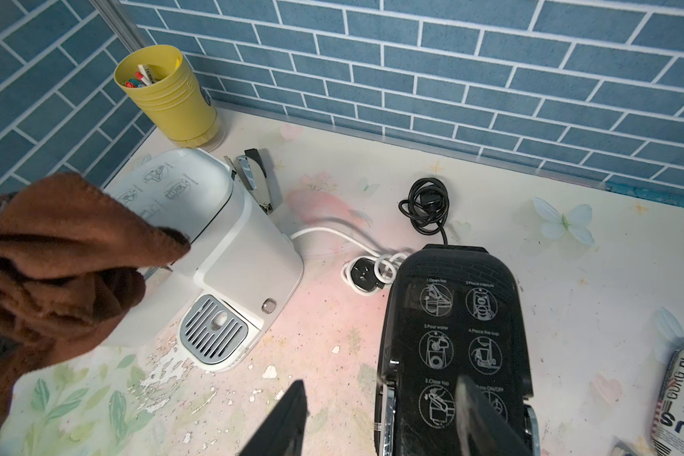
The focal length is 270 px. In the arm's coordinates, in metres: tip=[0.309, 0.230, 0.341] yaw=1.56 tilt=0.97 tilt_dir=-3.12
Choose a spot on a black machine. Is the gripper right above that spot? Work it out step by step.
Black machine: pixel (456, 318)
Spot straight below the gripper: (381, 393)
Error right in the picture ≈ 0.053 m
Error up in the picture ≈ 0.044 m
Picture right, in the arm's axes = (cos(yaw), sin(yaw)) = (cos(1.56), sin(1.56)) = (0.011, 1.000)
Picture up, in the arm's axes = (-sin(yaw), cos(yaw)) = (-1.000, 0.011)
Move = error right × picture right + error up × picture up = 0.053 × (0.011, 1.000) + 0.044 × (-1.000, 0.011) = (-0.043, 0.053) m
New position = tip + move = (0.309, 0.230) + (-0.043, 0.053) = (0.266, 0.283) m
Distance to move = √((-0.043)² + 0.053²) = 0.068 m
Lined up (within 0.02 m)? 0.068 ≥ 0.02, so no
